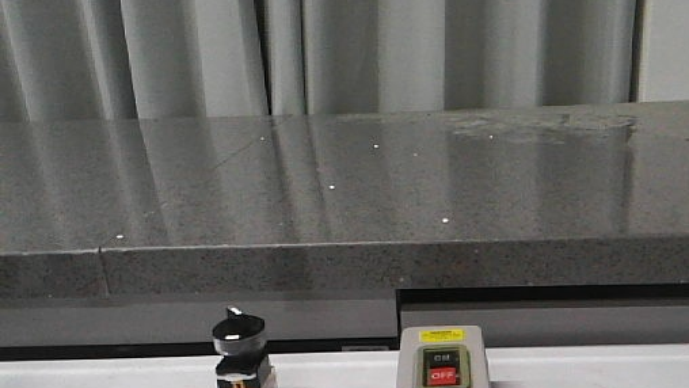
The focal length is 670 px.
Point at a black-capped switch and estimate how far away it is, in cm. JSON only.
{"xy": [242, 360], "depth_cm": 44.5}
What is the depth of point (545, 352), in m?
0.533
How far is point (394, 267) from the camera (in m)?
0.510
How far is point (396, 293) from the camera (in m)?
0.533
